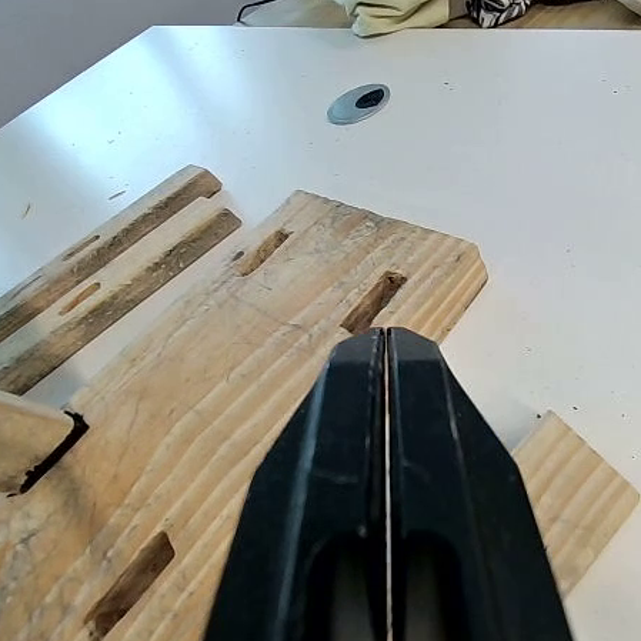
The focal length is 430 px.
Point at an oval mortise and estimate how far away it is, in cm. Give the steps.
Position in the image: (270, 246)
Endpoints: (238, 274), (285, 231)
Span in the image = sqrt((285 - 238)^2 + (274 - 231)^2) = 64 px
True span: about 3.8 cm
Distance = focal length * true span / span in the image = 430 * 3.8 / 64 = 25.5 cm
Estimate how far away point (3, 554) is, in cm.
17.6
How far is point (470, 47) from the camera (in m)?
0.395
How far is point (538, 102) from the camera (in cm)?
31.2
